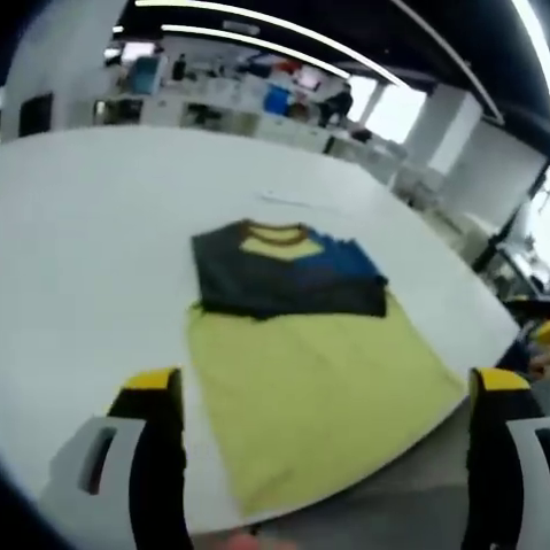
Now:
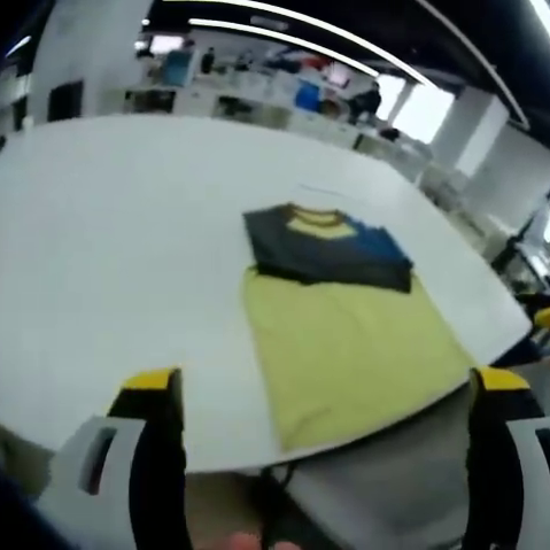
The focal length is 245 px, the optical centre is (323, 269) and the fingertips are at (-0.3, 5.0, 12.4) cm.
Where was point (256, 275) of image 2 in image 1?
[202, 313]
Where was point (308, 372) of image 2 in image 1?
[266, 426]
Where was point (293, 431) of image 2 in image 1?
[254, 491]
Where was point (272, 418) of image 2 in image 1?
[228, 479]
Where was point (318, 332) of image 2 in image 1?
[276, 378]
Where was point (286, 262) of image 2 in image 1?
[237, 295]
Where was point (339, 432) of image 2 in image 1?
[308, 489]
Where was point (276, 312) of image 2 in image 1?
[225, 358]
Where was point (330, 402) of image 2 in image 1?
[295, 456]
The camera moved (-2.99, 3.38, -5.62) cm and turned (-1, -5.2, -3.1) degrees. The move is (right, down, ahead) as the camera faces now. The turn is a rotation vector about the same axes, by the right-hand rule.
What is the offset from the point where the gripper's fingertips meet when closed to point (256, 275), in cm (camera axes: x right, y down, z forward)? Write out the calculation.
Match in image 1: (202, 313)
Lens distortion: too large to triangulate
Depth by eye ≈ 34.4 cm
Right of the camera ≈ -9.7 cm
Down from the camera ≈ 0.8 cm
Offset = (right, down, depth) - fingertips = (-9.7, 0.8, 34.4) - (-0.3, 5.0, 12.4) = (-9.4, -4.2, 22.0) cm
Between the fingers? no
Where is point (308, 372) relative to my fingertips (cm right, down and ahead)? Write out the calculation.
Match in image 1: (266, 426)
Lens distortion: too large to triangulate
Depth by eye ≈ 26.8 cm
Right of the camera ≈ -1.8 cm
Down from the camera ≈ 12.1 cm
Offset = (right, down, depth) - fingertips = (-1.8, 12.1, 26.8) - (-0.3, 5.0, 12.4) = (-1.5, 7.1, 14.4) cm
Between the fingers? no
